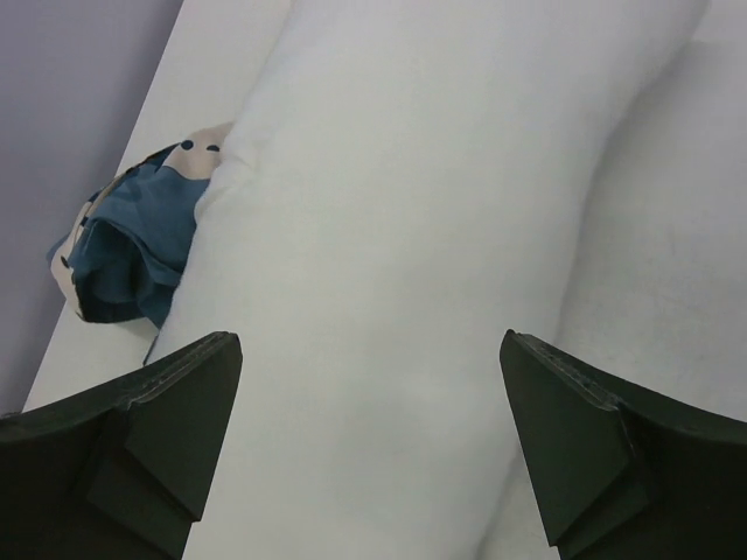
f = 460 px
Operator: Compute the distance from the fingertips to the pillow at (388, 212). In inches, please. No need to be exact.
Robot: 7 in
